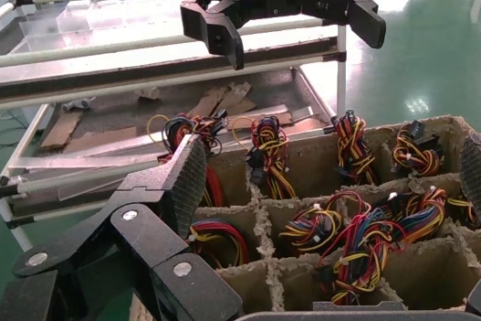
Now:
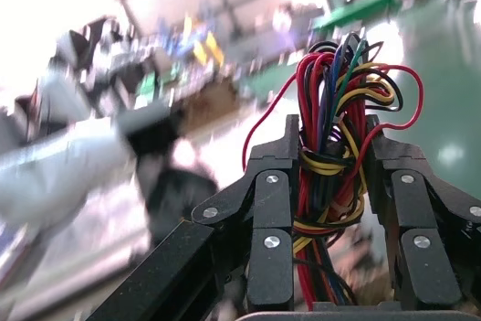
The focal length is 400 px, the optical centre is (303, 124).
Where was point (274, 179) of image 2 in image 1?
on the gripper
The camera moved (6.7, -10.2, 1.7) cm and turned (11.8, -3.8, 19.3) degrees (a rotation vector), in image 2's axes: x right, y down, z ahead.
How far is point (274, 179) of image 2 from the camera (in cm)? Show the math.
Match in image 1: it moves with the camera, so can't triangulate
Depth ≈ 10.9 cm
